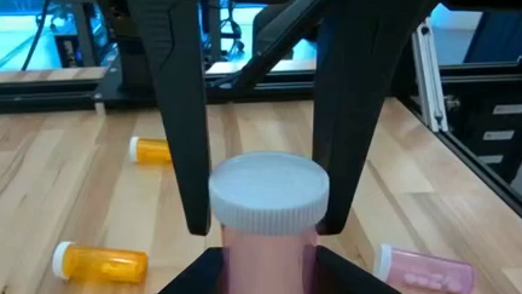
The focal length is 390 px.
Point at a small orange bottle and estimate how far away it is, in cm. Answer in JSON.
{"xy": [86, 264], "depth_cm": 28.1}
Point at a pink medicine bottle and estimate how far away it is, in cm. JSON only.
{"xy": [268, 186], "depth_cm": 8.4}
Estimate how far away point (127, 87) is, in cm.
54.1
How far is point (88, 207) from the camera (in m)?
0.362
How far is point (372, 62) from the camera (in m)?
0.088
